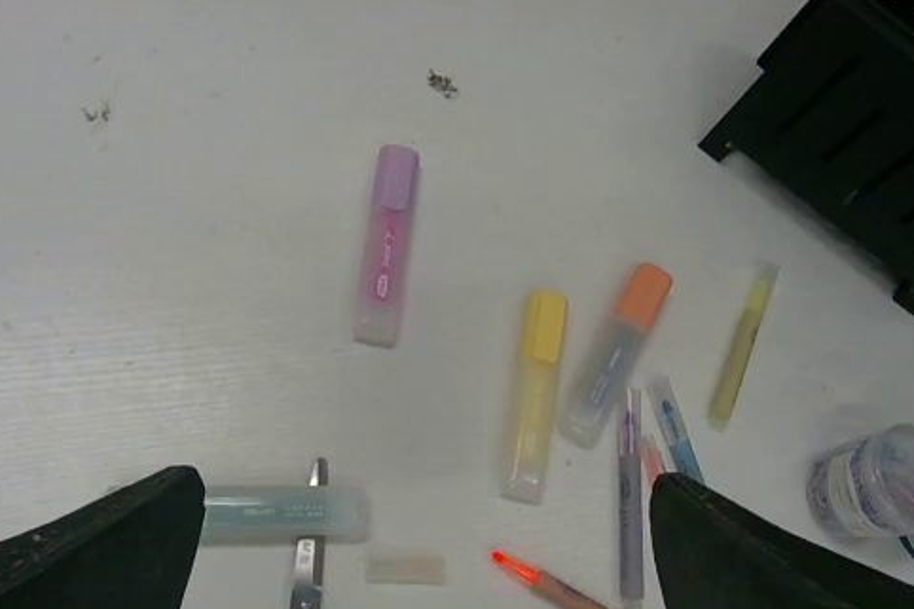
Question: If the pink highlighter at pixel [383, 268] is tapped gently on its right side as the camera sees it, so it shifts a bit, are the orange highlighter at pixel [535, 577] and the pink highlighter at pixel [383, 268] further apart or closer together afterwards?
A: closer together
B: further apart
Answer: B

Question: To crop this photo so the orange highlighter at pixel [535, 577] stays in but the pink highlighter at pixel [383, 268] is cut off, which side should I trim from, left or right?
A: right
B: left
Answer: B

